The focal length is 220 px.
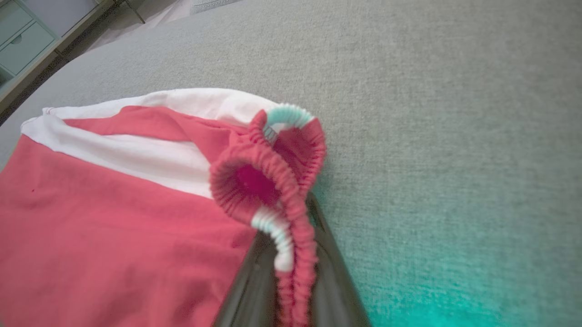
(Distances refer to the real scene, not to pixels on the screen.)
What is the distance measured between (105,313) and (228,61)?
0.571ft

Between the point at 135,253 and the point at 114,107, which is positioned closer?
the point at 135,253

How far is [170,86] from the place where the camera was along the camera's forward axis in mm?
182

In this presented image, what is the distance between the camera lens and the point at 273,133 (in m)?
0.10

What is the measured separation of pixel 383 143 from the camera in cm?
10.2

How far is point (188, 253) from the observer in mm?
95

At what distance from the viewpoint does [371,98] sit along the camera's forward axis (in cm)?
11.5

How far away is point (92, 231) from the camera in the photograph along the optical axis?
0.12 m

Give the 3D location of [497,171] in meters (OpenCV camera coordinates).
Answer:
(0.079, -0.004, 0.083)

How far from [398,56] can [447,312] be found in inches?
4.96

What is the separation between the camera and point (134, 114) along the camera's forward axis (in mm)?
150

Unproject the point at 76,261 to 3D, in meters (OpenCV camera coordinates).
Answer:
(-0.109, 0.041, 0.109)

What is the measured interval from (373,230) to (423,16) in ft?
0.47

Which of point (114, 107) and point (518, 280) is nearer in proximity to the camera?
point (518, 280)

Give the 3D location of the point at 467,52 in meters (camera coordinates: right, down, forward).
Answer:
(0.092, -0.068, 0.113)

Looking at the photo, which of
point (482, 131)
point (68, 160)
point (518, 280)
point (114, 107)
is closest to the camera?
point (518, 280)

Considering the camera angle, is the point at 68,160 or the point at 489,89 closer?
the point at 489,89

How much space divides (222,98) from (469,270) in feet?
0.48

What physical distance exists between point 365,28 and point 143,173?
16.8cm

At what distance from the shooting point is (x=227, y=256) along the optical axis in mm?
91

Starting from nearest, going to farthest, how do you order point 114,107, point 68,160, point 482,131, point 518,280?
1. point 518,280
2. point 482,131
3. point 68,160
4. point 114,107

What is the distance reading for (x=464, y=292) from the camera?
71 millimetres

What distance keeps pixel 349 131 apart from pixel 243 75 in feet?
0.31
